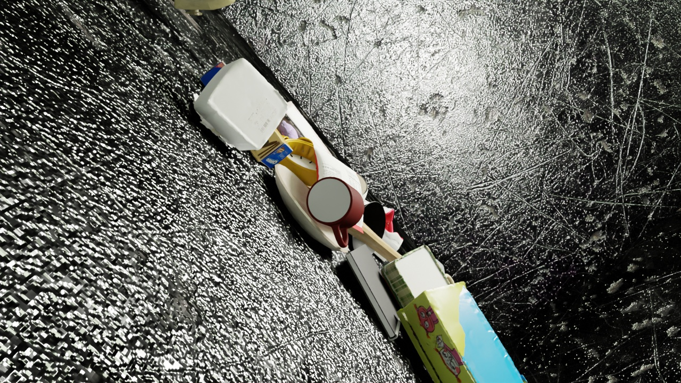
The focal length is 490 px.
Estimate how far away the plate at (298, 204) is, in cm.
82.0
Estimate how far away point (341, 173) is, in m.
0.883
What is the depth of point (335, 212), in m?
0.729
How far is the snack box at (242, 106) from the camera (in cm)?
87.7
